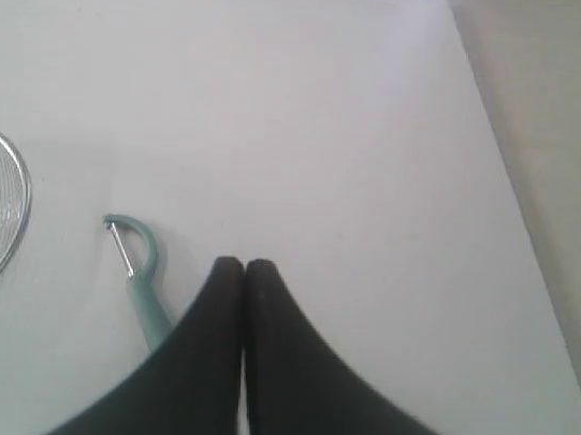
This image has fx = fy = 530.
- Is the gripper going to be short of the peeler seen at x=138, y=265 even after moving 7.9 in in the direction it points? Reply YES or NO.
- YES
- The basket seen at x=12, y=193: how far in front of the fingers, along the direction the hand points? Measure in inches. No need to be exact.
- 11 in
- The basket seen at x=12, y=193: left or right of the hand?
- Left
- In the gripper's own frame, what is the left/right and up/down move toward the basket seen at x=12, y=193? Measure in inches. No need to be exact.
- Left: 7 in, then down: 4 in
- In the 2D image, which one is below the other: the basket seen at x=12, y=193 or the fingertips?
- The fingertips
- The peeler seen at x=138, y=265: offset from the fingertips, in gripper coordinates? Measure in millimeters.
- Left: 84 mm, then down: 152 mm, then forward: 266 mm
